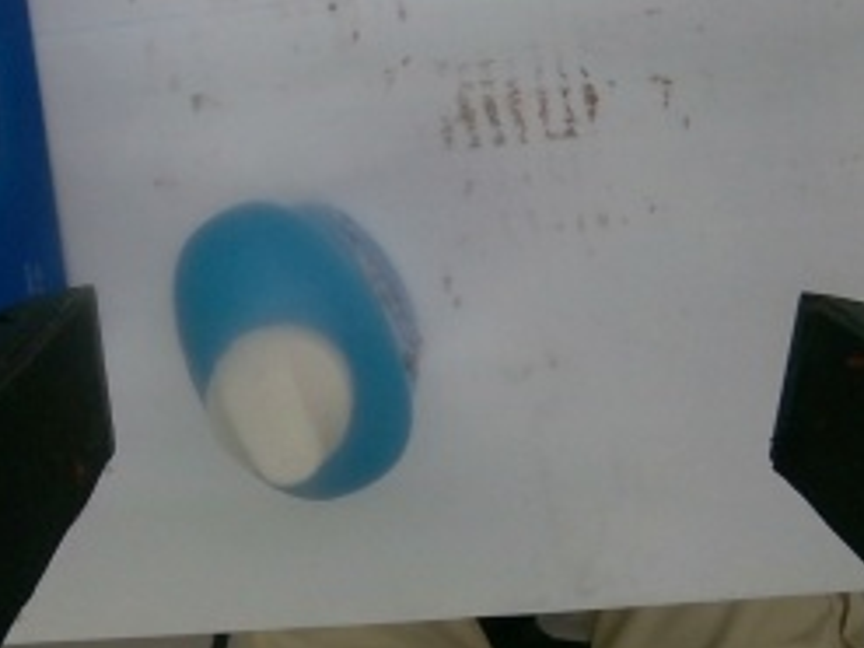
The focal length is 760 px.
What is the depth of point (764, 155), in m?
0.340
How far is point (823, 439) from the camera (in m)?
0.087
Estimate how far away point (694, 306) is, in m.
0.347
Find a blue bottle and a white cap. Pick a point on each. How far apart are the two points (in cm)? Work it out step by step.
Blue bottle: at (299, 338), depth ≈ 17.2 cm
White cap: at (278, 401), depth ≈ 16.1 cm
Offset across the image ≈ 1.3 cm
Depth offset = 17.2 − 16.1 = 1.1 cm
Total distance = √(offset across the image² + depth offset²) = √(1.3² + 1.1²) = 1.7 cm
